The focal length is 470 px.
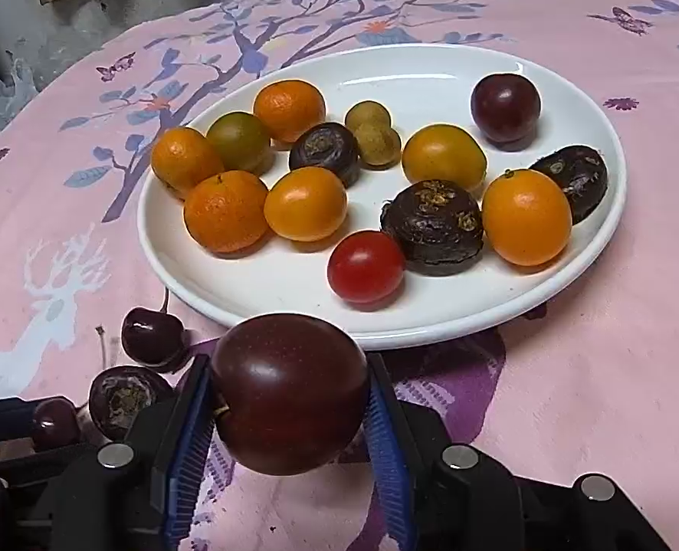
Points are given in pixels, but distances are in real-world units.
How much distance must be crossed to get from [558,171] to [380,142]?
0.322 ft

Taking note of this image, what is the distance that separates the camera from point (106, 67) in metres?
0.544

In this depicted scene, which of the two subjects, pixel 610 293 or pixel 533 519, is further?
pixel 610 293

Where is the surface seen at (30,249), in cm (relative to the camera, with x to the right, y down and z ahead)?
(-22.5, -1.7, 29.2)

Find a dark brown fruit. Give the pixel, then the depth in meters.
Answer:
(126, 398), 0.171 meters

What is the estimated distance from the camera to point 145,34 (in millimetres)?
613

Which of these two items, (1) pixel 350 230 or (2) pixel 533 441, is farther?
(1) pixel 350 230

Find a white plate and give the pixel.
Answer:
(516, 289)

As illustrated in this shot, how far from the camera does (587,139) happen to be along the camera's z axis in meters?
0.220

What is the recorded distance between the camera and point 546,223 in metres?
0.166

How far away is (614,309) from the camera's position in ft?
0.572

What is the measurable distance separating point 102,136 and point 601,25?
1.628ft

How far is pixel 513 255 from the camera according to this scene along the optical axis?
17.9cm

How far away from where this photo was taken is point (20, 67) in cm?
102.4

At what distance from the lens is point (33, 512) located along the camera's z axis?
61mm

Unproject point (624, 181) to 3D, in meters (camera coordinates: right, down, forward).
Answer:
(0.127, -0.039, 0.178)

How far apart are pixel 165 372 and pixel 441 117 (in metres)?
0.220

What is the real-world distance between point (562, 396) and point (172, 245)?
18.8cm

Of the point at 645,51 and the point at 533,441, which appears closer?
the point at 533,441

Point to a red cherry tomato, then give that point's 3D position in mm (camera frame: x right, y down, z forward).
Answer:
[365,265], at (10, -4, 181)

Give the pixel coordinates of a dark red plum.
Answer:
[289, 394]
